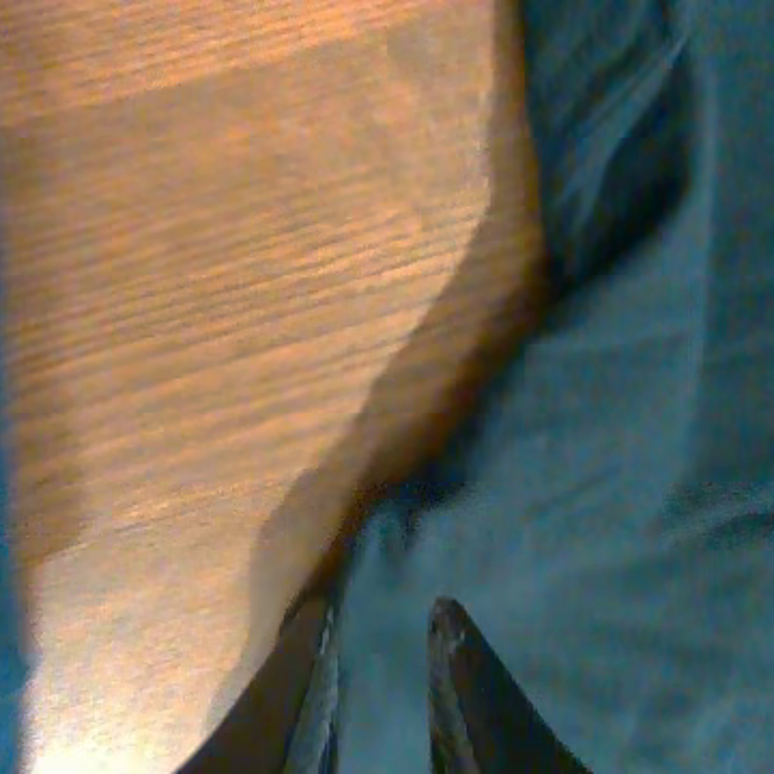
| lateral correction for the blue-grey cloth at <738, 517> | Right. |
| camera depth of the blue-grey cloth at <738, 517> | 21.9cm. |
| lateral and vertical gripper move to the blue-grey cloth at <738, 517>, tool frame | Right: 11.1cm, down: 6.1cm. |
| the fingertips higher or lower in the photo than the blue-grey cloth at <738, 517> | Lower. |
